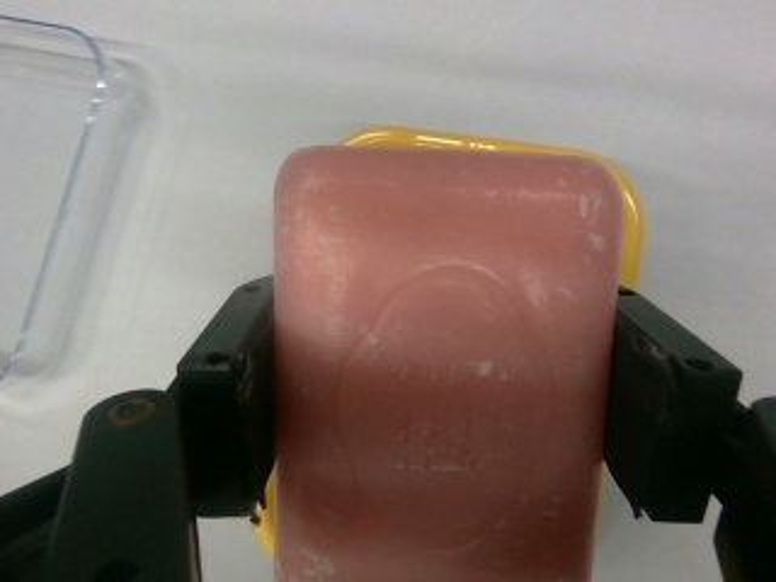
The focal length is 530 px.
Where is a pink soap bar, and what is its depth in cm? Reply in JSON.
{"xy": [447, 248], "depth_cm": 6.7}
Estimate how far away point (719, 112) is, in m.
0.175
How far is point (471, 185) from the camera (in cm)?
6.7
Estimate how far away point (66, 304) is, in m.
0.204
